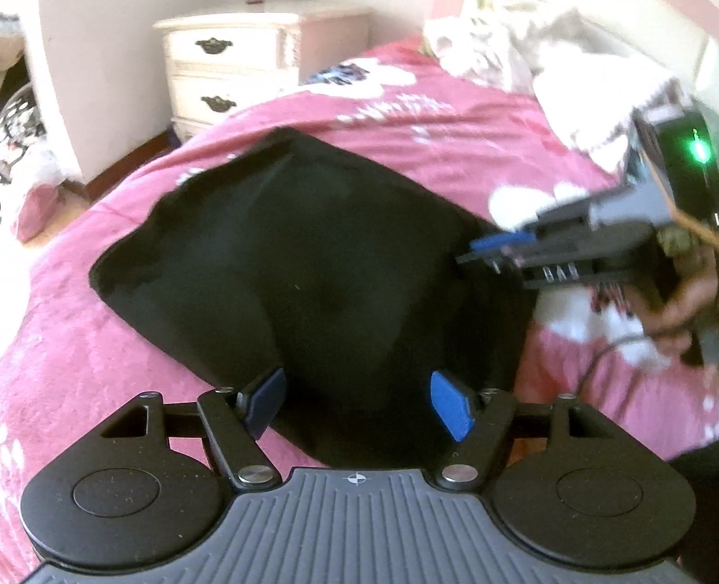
Relative to the camera, the blanket at (82, 359) sits at a depth of 16.2 centimetres.
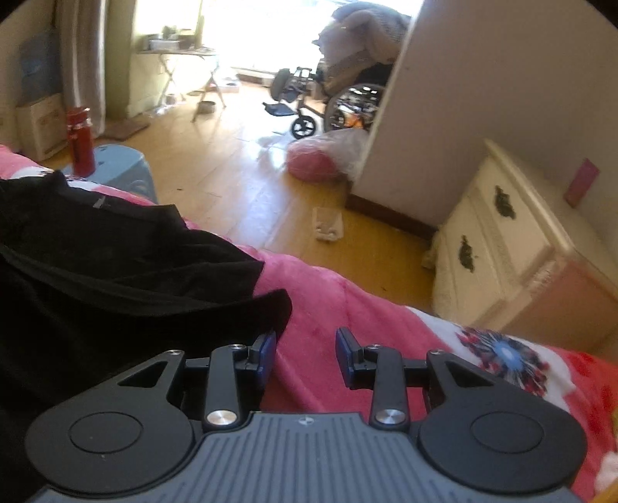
Relative to the camera, the red bottle at (80, 141) sits at a depth of 53.0 centimetres.
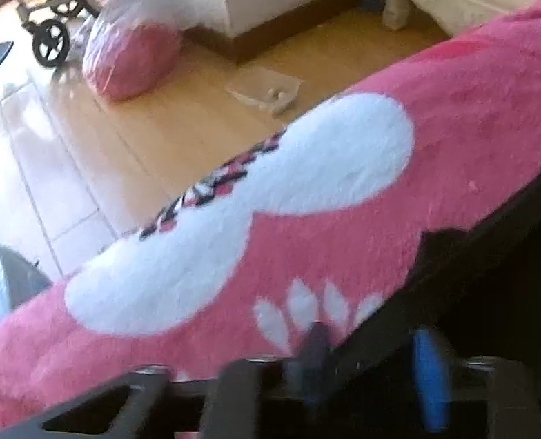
Relative to the camera, the pink blanket at (442, 87) sits at a depth of 27.2 centimetres.
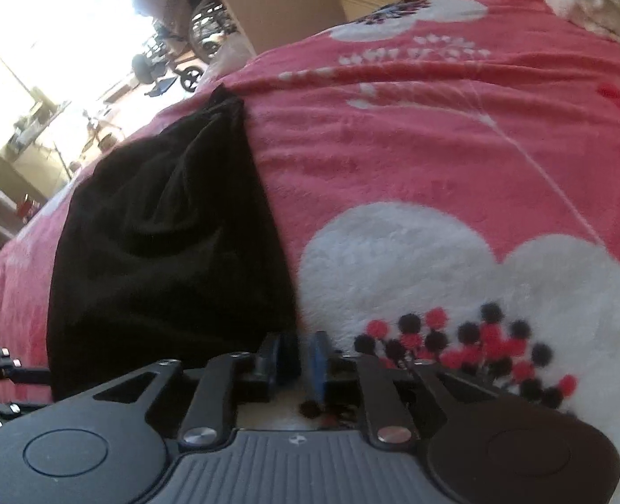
Relative to the camera, the garment at (167, 245) sits at a depth of 21.5 centimetres.
